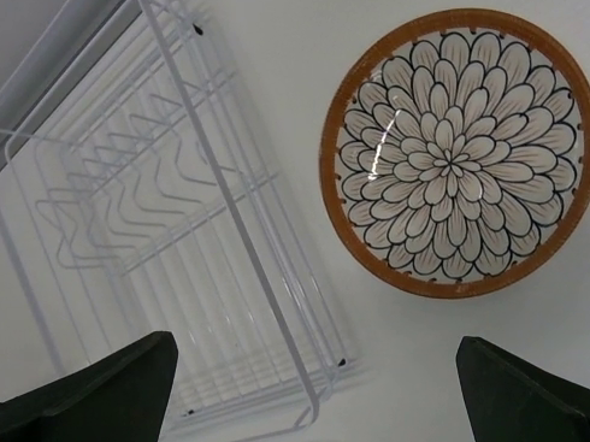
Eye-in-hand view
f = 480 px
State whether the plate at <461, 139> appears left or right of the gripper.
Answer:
right
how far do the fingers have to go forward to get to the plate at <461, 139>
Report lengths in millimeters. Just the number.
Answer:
235
